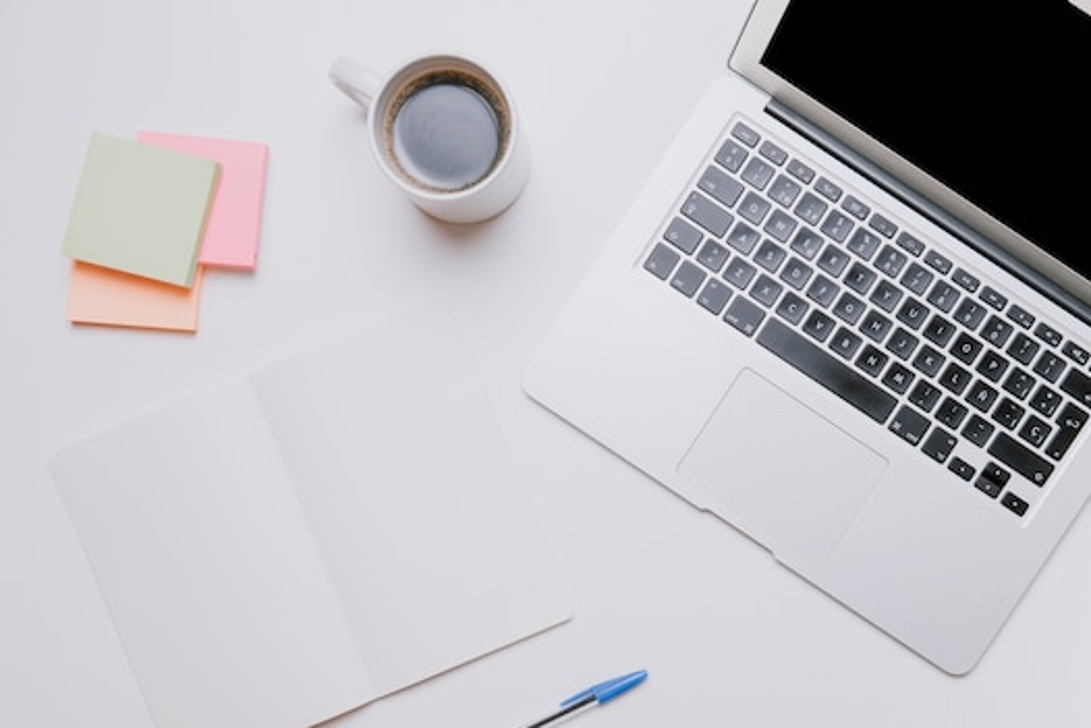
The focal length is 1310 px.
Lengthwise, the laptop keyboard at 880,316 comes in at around 270 mm.
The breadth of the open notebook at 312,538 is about 255 mm.
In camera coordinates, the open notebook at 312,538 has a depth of 780 mm.
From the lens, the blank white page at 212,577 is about 782 mm away.
